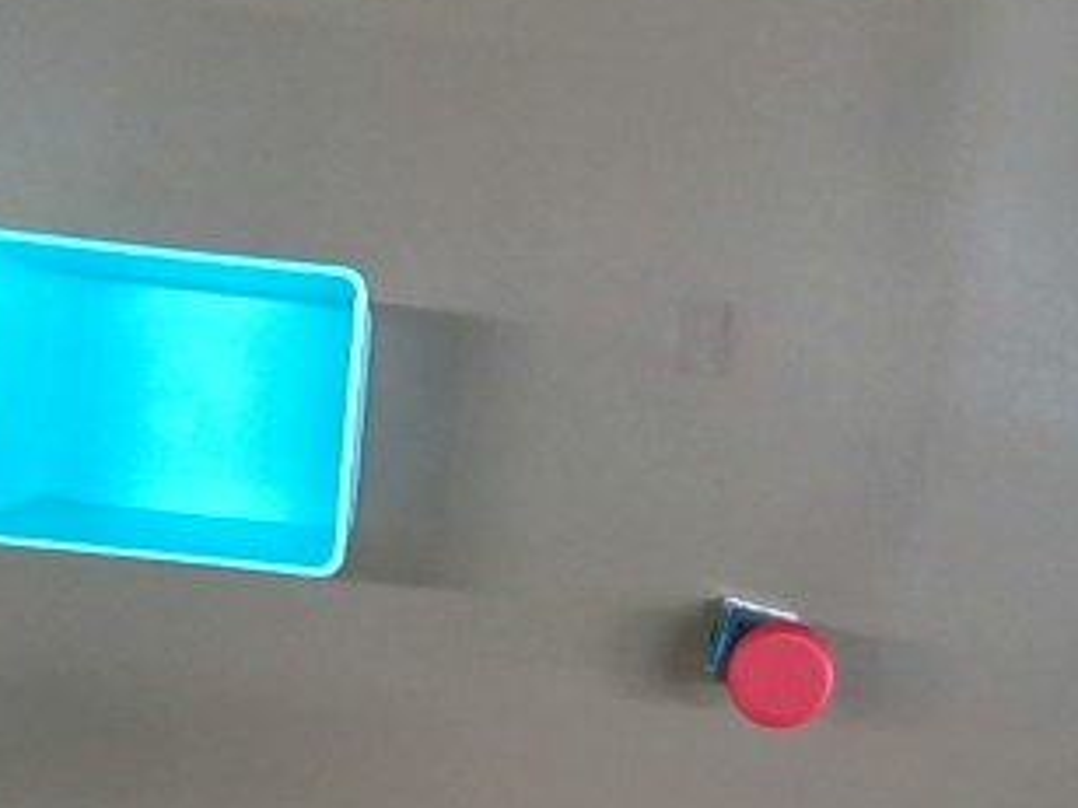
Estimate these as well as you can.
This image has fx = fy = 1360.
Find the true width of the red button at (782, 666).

I'd estimate 3.9 cm.

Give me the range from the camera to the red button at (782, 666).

Looks like 48.6 cm.

